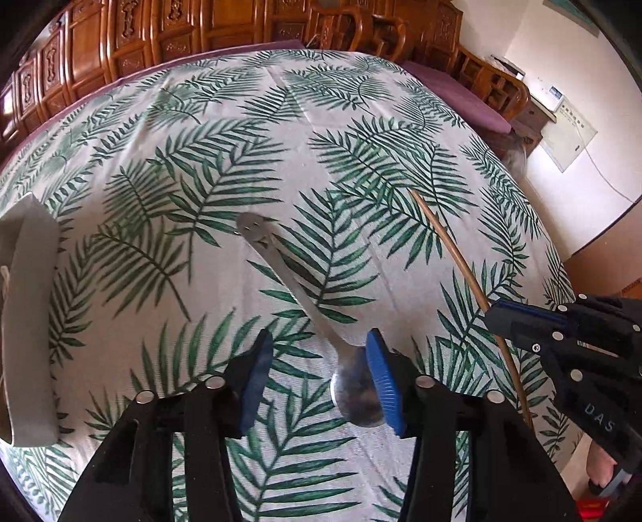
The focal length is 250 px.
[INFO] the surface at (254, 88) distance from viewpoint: 25 centimetres
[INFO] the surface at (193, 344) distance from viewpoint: 12 centimetres
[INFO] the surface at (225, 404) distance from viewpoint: 7 centimetres
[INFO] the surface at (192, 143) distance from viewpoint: 19 centimetres
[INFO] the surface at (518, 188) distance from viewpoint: 26 centimetres
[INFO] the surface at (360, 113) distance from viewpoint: 25 centimetres
